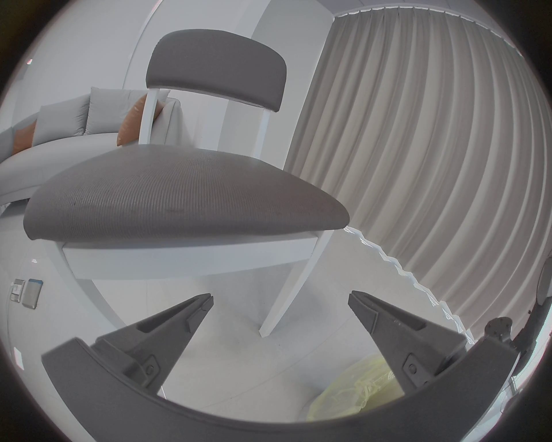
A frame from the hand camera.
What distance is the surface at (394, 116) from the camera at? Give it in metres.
0.899m
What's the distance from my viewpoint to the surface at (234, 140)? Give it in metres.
1.520m
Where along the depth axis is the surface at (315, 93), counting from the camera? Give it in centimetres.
154.8cm
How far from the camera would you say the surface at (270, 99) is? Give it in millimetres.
359mm
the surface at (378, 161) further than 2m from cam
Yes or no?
No
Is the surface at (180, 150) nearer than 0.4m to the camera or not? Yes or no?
Yes
